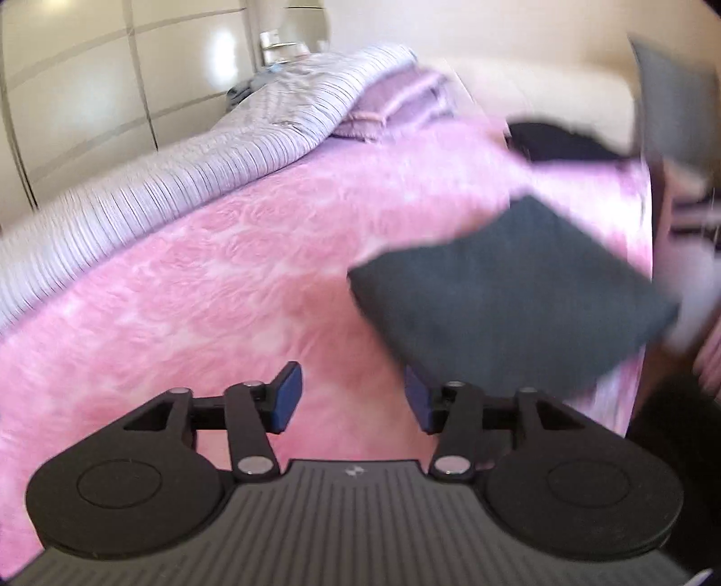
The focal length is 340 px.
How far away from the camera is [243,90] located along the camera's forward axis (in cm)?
152.2

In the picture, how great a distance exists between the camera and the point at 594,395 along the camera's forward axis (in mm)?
223

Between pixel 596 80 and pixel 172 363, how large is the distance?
1259 millimetres

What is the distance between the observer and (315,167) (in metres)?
0.82

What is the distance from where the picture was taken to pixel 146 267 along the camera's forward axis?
0.52 meters

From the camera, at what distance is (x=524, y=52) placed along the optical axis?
2.894ft

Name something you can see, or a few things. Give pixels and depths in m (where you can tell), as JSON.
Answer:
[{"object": "pink flowered bedspread", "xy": [216, 280], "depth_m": 0.455}, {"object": "folded black garment", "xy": [564, 142], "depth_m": 0.682}, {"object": "folded dark grey jeans", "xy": [510, 289]}, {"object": "striped lilac duvet", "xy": [189, 152], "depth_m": 0.743}]

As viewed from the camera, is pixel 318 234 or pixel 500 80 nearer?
pixel 318 234

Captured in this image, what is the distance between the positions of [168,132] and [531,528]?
2156 mm

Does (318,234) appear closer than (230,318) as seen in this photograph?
No

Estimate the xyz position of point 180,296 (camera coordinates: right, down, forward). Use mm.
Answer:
(-257, 6, 435)

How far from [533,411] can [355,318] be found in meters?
0.28

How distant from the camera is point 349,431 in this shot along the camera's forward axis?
24.0 cm

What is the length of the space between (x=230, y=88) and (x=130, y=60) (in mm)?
709

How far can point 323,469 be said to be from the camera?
0.06 meters

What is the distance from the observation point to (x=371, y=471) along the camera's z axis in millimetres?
61

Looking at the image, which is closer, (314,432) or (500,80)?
(314,432)

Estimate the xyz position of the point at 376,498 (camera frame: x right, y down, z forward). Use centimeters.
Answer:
(0.3, 3.8, 5.3)
